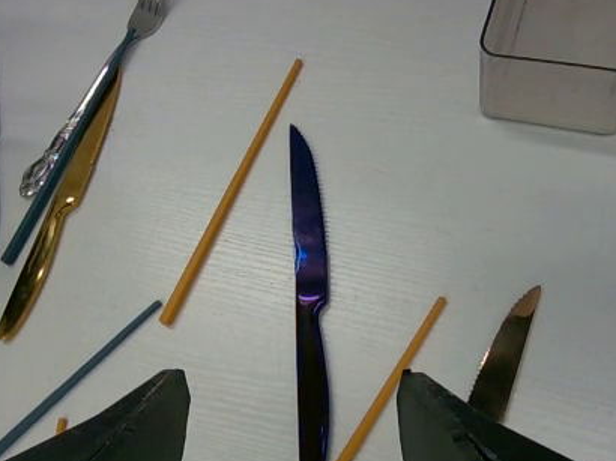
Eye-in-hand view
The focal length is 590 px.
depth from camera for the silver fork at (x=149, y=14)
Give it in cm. Looks like 42 centimetres.
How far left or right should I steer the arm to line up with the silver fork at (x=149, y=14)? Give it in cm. It comes to 10 centimetres left.
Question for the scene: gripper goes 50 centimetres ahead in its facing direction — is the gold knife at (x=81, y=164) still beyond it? No
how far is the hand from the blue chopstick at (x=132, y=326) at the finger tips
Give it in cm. Around 24 centimetres to the blue chopstick at (x=132, y=326).
